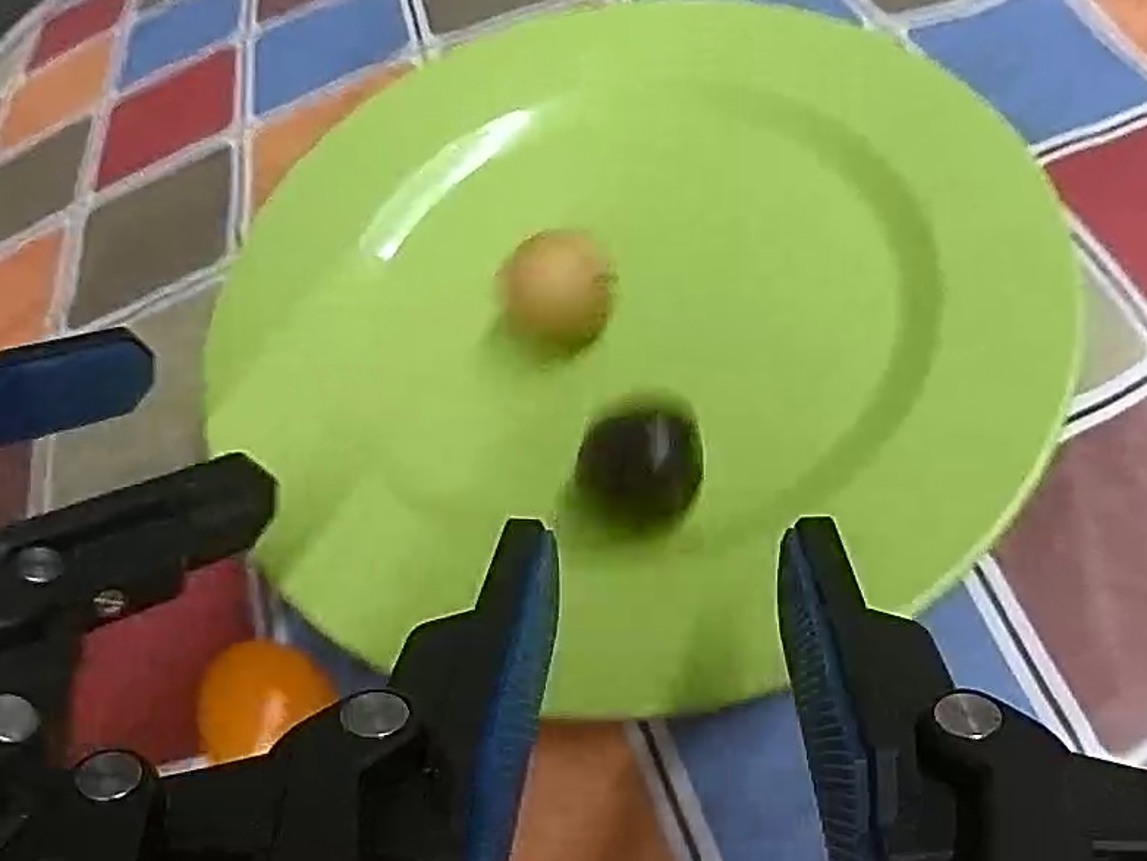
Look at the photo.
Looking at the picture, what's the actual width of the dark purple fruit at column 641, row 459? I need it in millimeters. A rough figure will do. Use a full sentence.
The physical width of the dark purple fruit at column 641, row 459 comes out to 26 mm.

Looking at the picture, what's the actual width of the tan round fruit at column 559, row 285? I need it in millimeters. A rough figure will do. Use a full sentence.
The physical width of the tan round fruit at column 559, row 285 comes out to 27 mm.

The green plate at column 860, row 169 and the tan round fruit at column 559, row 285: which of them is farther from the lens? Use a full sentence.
Of the two, the green plate at column 860, row 169 and the tan round fruit at column 559, row 285, the farther is the green plate.

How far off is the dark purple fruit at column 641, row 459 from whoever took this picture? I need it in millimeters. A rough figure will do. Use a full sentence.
From the lens, the dark purple fruit at column 641, row 459 is about 175 mm away.

